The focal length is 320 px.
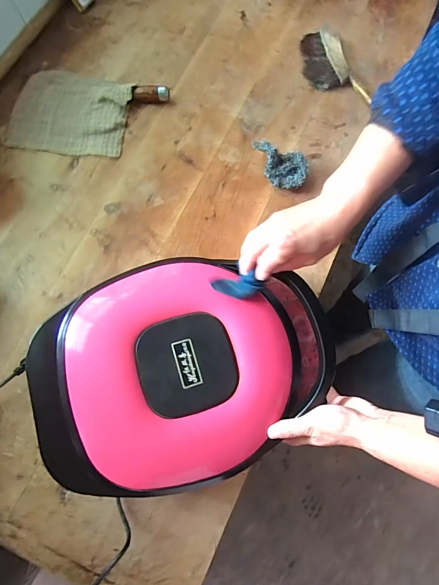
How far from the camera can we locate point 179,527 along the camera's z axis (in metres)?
0.53

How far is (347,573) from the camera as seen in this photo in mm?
1113

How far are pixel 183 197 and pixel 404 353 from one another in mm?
499

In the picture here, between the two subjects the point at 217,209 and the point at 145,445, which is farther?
the point at 217,209

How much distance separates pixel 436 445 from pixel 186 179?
601 mm

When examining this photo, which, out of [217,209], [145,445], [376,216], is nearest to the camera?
[145,445]

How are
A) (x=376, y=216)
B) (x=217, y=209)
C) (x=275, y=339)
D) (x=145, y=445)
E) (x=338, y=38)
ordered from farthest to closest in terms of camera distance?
(x=338, y=38) → (x=217, y=209) → (x=376, y=216) → (x=275, y=339) → (x=145, y=445)

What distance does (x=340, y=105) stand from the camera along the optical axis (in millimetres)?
731

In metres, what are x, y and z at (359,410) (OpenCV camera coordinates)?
(0.191, 0.161, 0.441)

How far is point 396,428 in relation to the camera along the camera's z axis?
38.3 cm

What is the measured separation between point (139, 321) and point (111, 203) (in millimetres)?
314

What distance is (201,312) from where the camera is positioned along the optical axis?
18.92 inches

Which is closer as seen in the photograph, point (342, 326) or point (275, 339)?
point (275, 339)

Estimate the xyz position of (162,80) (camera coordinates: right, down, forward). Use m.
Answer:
(-0.137, -0.506, 0.769)

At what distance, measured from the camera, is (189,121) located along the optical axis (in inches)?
28.32

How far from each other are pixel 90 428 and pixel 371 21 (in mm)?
1095

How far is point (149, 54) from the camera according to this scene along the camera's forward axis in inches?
31.07

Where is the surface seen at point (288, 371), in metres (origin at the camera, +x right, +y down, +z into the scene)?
(0.104, 0.119, 0.488)

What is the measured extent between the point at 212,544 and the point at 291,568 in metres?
0.86

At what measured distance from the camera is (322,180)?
68.0 centimetres

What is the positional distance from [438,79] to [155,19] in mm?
805

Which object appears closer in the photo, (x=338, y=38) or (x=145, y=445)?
(x=145, y=445)

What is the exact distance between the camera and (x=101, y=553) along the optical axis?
0.51 m
